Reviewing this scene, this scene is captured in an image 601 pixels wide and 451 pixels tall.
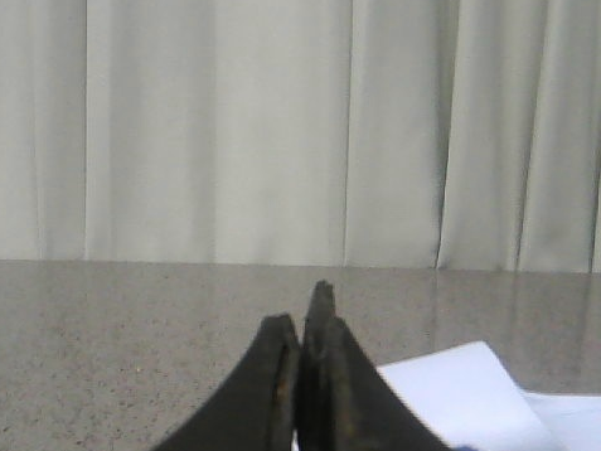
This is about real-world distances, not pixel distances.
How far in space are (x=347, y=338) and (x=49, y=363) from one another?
0.410 metres

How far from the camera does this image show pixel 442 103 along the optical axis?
0.747 metres

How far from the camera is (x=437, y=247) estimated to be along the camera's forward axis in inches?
30.65

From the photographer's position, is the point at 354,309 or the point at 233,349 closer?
the point at 233,349

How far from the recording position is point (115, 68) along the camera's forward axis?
0.726m

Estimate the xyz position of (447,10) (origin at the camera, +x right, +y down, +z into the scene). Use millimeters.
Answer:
(175, -255, 731)

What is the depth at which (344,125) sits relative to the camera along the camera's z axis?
74.6 centimetres

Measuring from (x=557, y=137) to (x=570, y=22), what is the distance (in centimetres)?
13.6

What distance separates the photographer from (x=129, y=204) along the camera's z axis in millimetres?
759

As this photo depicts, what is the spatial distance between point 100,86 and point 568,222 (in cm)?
59.7

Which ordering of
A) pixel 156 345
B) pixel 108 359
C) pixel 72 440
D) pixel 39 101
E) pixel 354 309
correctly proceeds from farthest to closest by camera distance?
pixel 39 101 → pixel 354 309 → pixel 156 345 → pixel 108 359 → pixel 72 440

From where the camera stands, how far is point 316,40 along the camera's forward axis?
0.727 meters

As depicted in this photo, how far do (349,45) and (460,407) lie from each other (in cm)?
51.8

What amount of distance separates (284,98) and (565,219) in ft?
1.258

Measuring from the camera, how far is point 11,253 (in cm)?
76.6

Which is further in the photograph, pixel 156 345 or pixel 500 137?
pixel 500 137

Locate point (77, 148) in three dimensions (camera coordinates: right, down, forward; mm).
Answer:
(-265, -92, 742)

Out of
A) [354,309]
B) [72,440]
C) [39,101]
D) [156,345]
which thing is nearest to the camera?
[72,440]

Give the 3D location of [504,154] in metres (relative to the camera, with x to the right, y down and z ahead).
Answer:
(0.251, -0.087, 0.757)

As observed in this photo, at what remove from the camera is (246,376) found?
0.096 metres

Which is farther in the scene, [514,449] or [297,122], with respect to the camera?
[297,122]

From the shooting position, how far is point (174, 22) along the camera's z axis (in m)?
0.720

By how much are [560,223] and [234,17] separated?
474 millimetres
